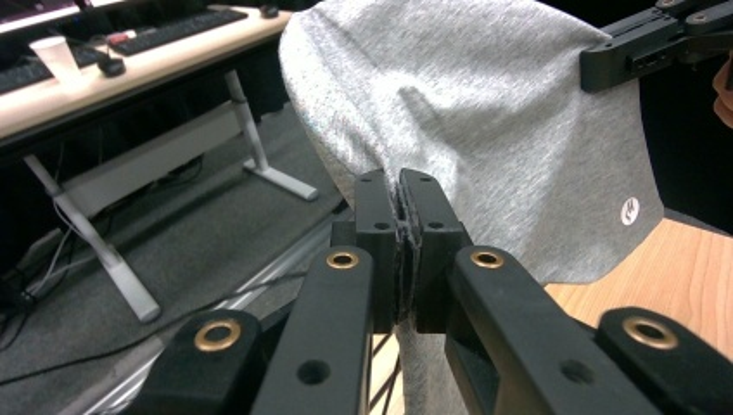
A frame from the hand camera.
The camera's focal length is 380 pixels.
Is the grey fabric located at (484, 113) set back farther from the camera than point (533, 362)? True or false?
True

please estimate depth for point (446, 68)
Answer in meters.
Somewhere near 0.177 meters.

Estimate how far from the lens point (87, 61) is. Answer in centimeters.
Estimated at 103.6 centimeters.

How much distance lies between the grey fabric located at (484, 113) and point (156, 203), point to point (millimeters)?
It comes to 1953 millimeters.

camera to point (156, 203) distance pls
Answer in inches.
Looks like 71.3 inches.

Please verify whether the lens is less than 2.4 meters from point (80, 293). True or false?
True

